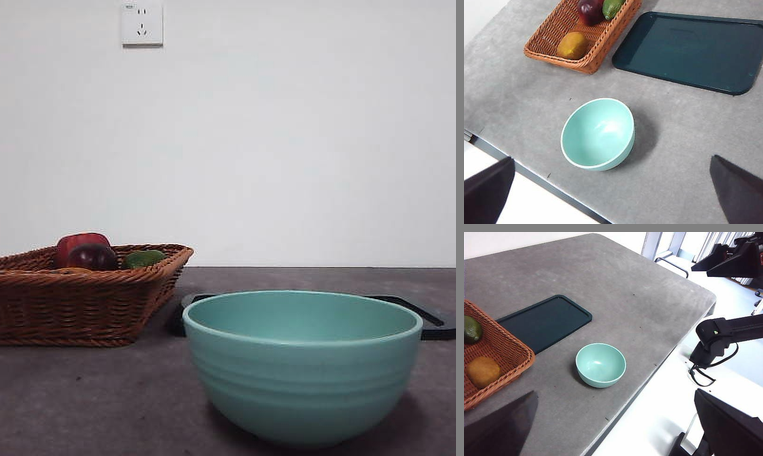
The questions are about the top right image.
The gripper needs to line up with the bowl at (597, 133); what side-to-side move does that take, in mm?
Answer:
Left 25 millimetres
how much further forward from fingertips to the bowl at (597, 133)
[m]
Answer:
0.301 metres
